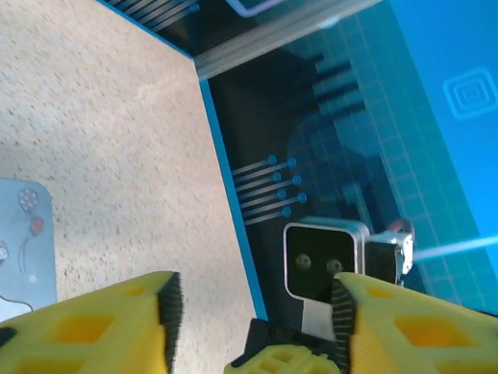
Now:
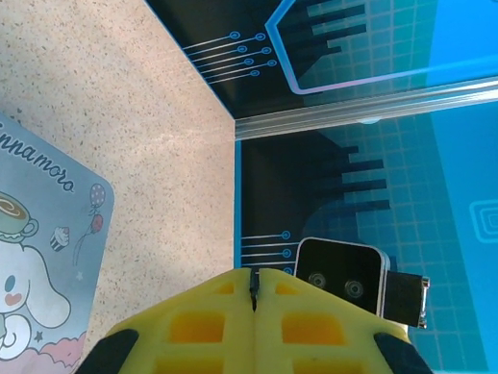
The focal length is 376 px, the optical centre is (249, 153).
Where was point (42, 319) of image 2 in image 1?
hidden
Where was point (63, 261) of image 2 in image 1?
[9, 272]
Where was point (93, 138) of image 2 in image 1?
[29, 134]
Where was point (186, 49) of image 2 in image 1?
[111, 2]
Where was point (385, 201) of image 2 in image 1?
[359, 102]
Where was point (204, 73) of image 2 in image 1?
[143, 22]
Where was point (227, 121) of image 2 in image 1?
[184, 64]
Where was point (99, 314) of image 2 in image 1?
[91, 291]
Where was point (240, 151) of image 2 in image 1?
[209, 89]
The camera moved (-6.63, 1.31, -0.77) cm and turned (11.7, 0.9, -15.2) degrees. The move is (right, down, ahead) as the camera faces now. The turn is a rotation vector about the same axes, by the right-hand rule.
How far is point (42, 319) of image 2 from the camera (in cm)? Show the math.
Same point in image 1: hidden, so can't triangulate
Depth ~ 21.1 cm
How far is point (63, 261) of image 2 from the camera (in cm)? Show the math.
Same point in image 1: (9, 272)
Lens distortion: small
Without the rotation = (9, 272) rotated by (-11.7, -0.9, 15.2) degrees = (-53, 288)
Parallax in x = -53 - 63 = -116 px
Pixels from centre = -53 - 249 = -302 px
Depth = (focal length * move right - pixels from centre * move ahead) / parallax = (376 * (-6.63) - (-302) * (-0.77)) / (-116) = (-2492.88 - 232.54) / (-116) = -2725.42 / (-116) = 23.5 cm
